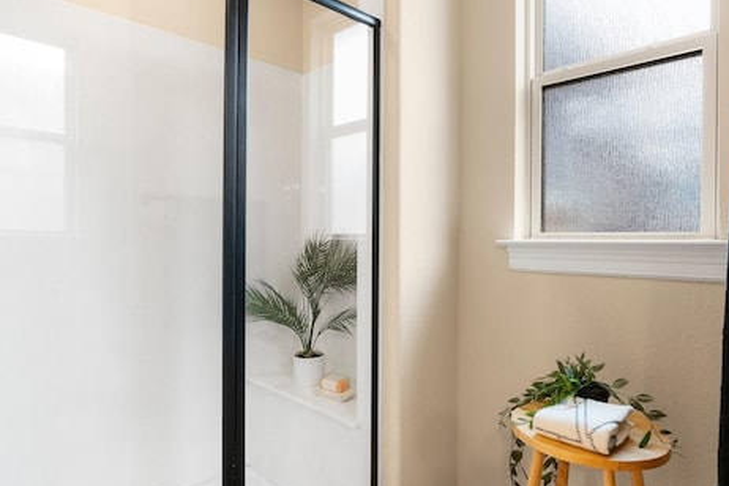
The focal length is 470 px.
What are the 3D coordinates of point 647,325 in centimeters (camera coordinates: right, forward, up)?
(76, 127, -22)

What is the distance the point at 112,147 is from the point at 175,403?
2.92 feet

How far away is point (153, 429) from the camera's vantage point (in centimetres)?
167

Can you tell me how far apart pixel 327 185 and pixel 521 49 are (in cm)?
78

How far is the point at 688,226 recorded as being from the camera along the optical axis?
49.7 inches

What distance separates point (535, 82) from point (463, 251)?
61 cm

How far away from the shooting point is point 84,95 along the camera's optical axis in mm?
1500

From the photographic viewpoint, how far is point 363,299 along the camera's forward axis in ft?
5.08

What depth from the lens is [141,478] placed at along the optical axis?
1.67m

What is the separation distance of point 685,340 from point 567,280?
33cm

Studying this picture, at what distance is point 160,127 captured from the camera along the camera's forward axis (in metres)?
1.60

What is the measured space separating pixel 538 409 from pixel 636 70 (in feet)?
3.26

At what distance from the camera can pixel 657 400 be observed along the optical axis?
1.26 meters

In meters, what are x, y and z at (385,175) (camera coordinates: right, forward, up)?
(0.07, 1.52, 0.22)

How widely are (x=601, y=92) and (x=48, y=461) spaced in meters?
2.06

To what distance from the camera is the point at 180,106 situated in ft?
5.14

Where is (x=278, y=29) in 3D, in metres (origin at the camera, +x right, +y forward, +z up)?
(-0.25, 1.36, 0.62)

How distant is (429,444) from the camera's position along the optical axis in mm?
1602
